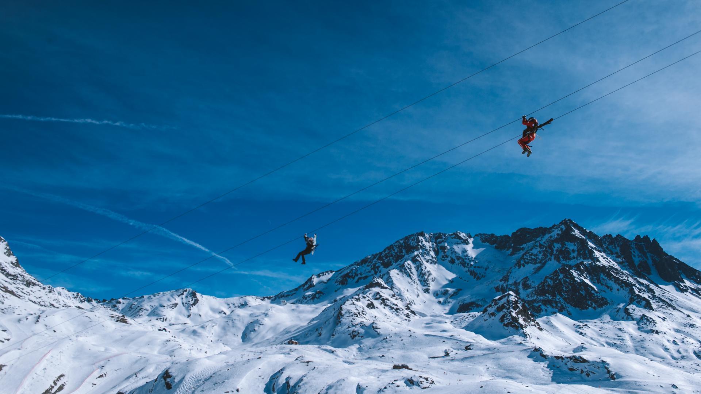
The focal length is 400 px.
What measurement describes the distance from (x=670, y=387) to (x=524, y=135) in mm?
73708

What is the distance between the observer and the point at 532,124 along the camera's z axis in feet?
95.2

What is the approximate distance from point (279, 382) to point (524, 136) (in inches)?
2520

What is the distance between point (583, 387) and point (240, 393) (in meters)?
62.0

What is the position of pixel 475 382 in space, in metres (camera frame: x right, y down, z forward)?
(20.81, 30.96, 65.81)

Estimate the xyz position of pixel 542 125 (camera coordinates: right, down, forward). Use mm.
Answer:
(13659, -5098, 28094)

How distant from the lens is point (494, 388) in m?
58.8

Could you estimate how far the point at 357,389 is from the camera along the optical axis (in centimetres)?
6519

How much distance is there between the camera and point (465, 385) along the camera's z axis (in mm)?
64062

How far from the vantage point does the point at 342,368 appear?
79.0 meters

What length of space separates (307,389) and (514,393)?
3278 centimetres

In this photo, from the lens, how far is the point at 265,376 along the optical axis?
7681 centimetres

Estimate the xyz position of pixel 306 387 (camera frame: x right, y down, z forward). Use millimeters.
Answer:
(-7580, 32661, 67562)

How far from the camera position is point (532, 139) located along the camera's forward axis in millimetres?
29859

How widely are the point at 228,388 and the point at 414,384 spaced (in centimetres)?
3274

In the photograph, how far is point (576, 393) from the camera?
67.4m

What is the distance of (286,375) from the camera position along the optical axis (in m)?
74.6
